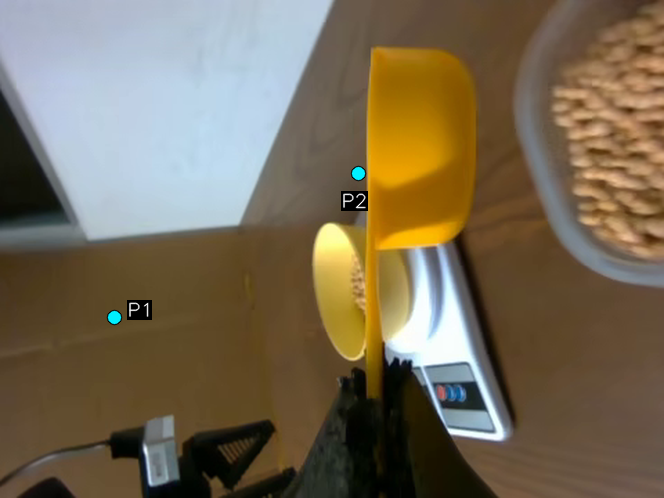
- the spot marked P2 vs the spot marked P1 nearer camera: the spot marked P2
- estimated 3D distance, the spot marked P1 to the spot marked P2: 79 centimeters
